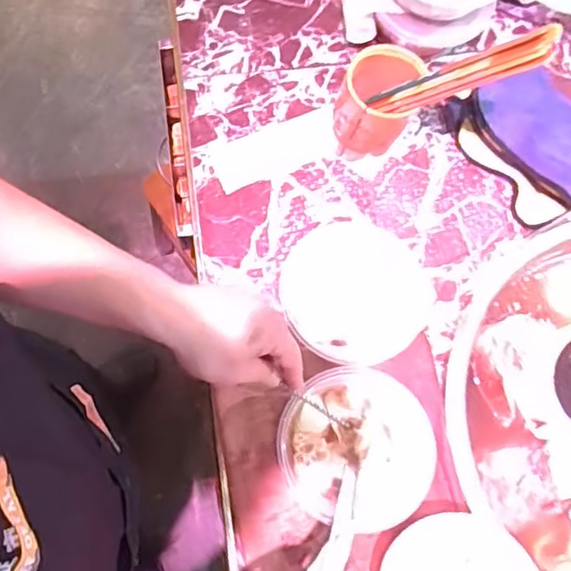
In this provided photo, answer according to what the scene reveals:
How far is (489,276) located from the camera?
2.244ft

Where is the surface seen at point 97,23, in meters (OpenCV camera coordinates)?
(-0.516, -0.721, 1.550)

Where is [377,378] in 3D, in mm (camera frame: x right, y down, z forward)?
(88, 90, 610)

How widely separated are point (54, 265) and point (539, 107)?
582mm

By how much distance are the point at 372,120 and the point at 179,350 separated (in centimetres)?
31.8

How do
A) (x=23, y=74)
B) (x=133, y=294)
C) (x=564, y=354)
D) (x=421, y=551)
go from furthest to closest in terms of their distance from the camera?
(x=23, y=74) → (x=564, y=354) → (x=421, y=551) → (x=133, y=294)

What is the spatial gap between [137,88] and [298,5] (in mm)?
936

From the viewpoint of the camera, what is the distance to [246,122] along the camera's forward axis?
68.9cm

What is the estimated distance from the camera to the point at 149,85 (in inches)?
60.87

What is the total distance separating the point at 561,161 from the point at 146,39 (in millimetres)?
1252

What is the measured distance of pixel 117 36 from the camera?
1.564 m

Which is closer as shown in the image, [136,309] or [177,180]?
[136,309]

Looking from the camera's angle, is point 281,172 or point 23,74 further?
point 23,74

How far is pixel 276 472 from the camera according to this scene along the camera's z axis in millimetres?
610

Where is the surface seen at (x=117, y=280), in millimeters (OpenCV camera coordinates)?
(-116, -3, 400)

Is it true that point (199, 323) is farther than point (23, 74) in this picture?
No

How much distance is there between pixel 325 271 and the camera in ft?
2.177

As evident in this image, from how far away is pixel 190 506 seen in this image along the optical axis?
1.375 metres

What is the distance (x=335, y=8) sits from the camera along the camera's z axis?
737 millimetres

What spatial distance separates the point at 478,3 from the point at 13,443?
61.4cm

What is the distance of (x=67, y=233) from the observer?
15.83 inches

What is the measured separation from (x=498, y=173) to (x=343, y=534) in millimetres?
434

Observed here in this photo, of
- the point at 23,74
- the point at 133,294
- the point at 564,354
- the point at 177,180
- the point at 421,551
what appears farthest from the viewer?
the point at 23,74
